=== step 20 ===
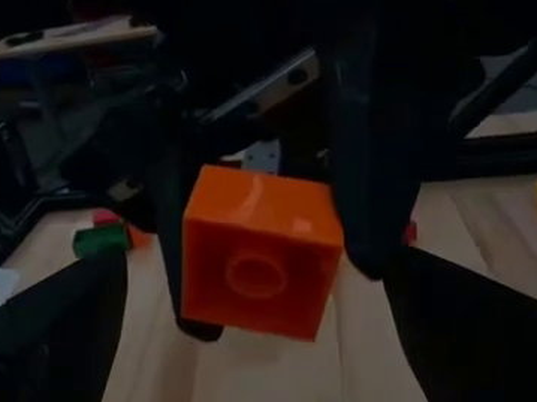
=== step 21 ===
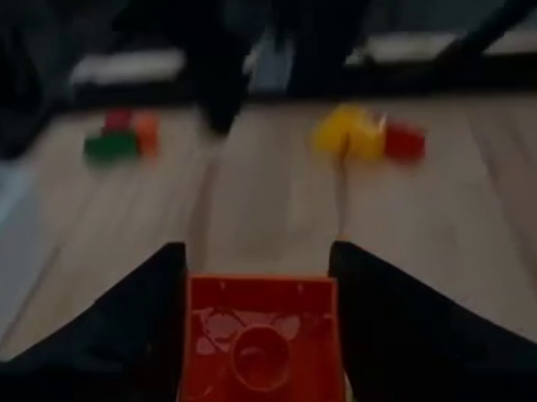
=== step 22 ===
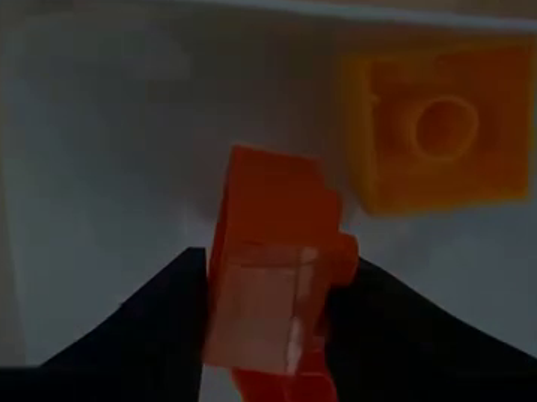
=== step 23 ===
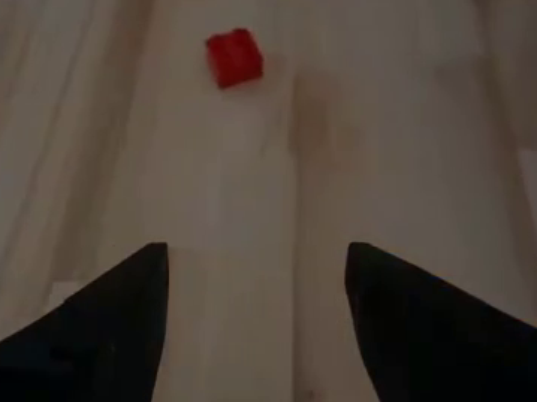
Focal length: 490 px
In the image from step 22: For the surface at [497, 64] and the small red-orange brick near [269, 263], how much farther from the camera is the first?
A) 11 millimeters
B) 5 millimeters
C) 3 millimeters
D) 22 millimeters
D) 22 millimeters
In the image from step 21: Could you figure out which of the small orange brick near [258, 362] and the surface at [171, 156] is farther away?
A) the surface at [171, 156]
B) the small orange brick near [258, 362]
A) the surface at [171, 156]
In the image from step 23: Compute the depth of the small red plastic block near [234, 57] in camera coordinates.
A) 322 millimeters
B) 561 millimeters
A) 322 millimeters
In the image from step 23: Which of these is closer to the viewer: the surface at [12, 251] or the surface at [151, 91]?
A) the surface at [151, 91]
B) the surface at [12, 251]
B) the surface at [12, 251]
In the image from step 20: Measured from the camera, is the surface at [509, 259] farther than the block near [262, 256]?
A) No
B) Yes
B) Yes
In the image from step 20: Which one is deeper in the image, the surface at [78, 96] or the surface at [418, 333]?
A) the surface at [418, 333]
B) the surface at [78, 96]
B) the surface at [78, 96]
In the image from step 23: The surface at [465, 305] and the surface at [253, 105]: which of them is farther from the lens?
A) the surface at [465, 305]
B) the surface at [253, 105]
B) the surface at [253, 105]
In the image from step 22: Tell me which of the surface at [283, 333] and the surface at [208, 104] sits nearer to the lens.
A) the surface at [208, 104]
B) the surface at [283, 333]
B) the surface at [283, 333]
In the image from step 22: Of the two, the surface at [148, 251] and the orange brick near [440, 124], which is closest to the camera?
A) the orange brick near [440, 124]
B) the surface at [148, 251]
A) the orange brick near [440, 124]
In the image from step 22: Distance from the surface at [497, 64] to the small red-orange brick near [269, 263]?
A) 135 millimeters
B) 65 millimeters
B) 65 millimeters
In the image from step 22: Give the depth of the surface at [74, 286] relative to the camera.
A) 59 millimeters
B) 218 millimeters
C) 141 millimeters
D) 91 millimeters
C) 141 millimeters
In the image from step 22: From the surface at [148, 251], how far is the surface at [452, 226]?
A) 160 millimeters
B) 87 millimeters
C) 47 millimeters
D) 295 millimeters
B) 87 millimeters
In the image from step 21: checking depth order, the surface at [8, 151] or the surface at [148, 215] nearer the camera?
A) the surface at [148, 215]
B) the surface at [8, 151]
A) the surface at [148, 215]
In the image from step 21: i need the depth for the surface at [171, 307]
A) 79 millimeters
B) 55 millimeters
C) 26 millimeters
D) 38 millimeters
A) 79 millimeters
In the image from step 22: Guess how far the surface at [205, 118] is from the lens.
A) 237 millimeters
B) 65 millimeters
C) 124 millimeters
C) 124 millimeters
